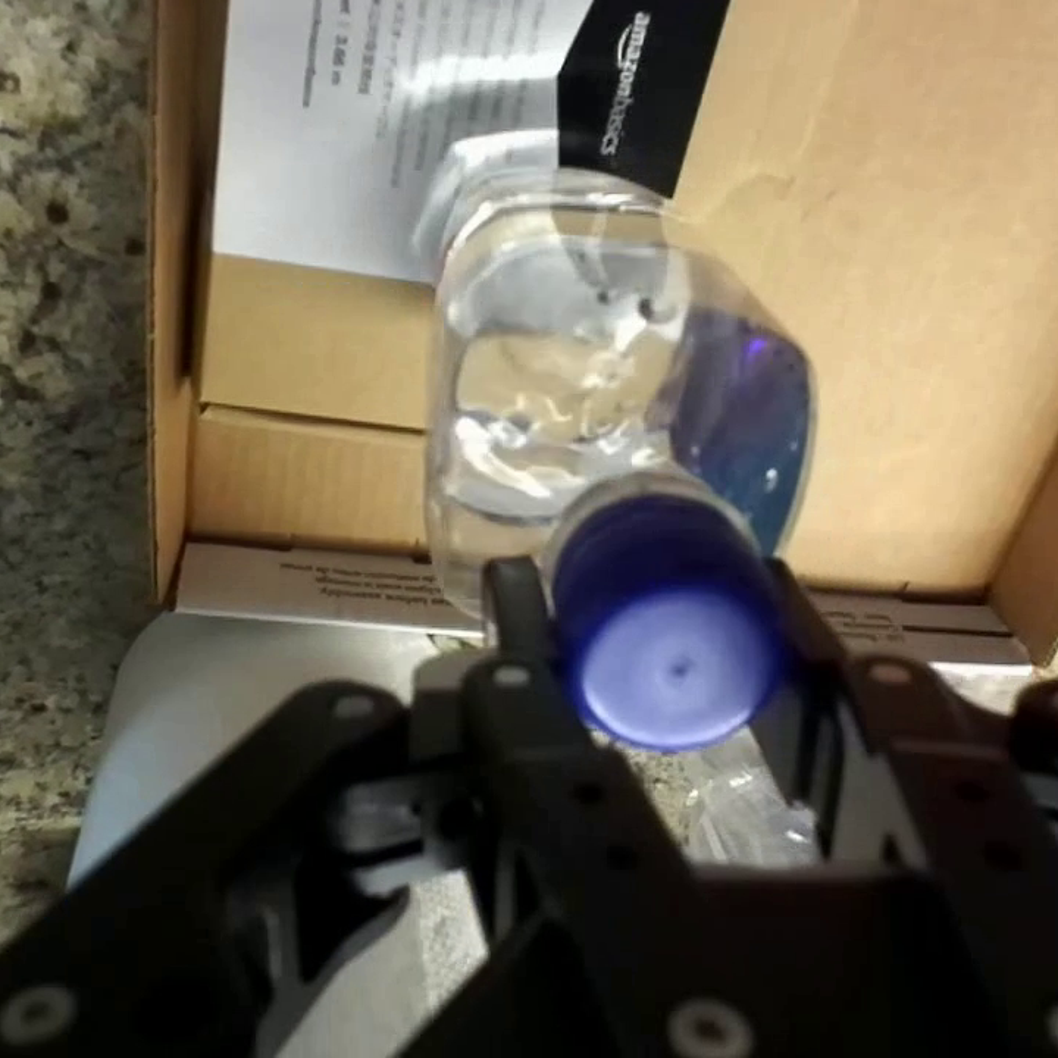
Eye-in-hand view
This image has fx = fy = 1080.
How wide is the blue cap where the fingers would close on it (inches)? ~1.1 inches
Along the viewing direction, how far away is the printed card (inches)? ~11.5 inches
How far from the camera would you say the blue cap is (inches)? ~5.6 inches
